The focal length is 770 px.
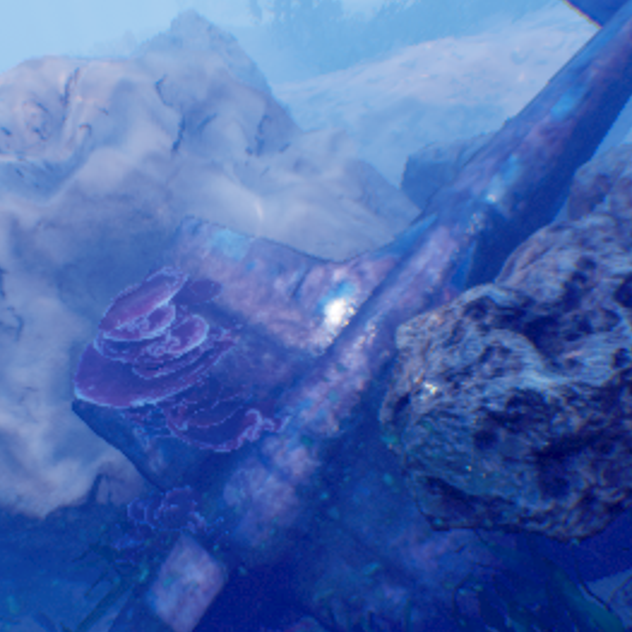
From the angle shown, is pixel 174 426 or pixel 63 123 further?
pixel 63 123

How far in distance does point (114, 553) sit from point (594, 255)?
5.05m

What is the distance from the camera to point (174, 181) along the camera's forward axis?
935cm

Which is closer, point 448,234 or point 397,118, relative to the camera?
point 448,234

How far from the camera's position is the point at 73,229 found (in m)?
9.10

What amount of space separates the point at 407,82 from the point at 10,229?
11650mm

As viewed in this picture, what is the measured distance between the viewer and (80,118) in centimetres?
949

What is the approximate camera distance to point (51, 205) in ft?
29.4

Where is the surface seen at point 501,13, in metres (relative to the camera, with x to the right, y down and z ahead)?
(5.05, -8.72, 24.73)

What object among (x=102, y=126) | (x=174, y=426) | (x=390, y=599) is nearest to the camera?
(x=390, y=599)

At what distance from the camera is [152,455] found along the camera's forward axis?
25.3ft

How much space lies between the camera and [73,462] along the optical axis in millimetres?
7961

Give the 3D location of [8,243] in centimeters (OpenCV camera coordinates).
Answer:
(-371, -86, 878)

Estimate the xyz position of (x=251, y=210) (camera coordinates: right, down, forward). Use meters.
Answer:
(-0.86, -1.25, 9.43)

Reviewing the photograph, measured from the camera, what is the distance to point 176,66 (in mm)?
10366

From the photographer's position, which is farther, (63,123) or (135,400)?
(63,123)

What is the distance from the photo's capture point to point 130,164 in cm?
917

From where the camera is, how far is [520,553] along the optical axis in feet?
20.9

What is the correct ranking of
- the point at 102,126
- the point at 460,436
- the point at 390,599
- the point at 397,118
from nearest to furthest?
the point at 460,436 < the point at 390,599 < the point at 102,126 < the point at 397,118

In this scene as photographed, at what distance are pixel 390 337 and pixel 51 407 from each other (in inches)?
152

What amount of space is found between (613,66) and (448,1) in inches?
797

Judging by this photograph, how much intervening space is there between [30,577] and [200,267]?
484 centimetres

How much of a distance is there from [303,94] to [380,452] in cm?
1381
